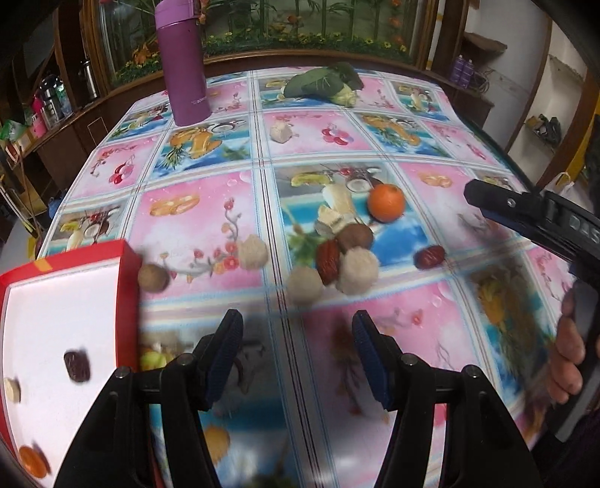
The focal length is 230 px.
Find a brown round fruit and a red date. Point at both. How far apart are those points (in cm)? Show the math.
Brown round fruit: at (355, 237), depth: about 15.6 cm
Red date: at (328, 261), depth: about 15.3 cm
Offset across the image: about 2.6 cm
Depth offset = 15.6 - 15.3 = 0.3 cm
Distance = sqrt(offset across the image^2 + depth offset^2) = sqrt(2.6^2 + 0.3^2) = 2.6 cm
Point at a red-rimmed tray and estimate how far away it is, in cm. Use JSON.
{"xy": [129, 300], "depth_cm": 12.6}
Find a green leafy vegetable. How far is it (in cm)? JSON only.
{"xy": [323, 85], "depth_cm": 30.9}
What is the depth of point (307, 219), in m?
0.189
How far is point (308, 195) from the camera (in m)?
0.204
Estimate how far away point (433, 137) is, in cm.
29.9
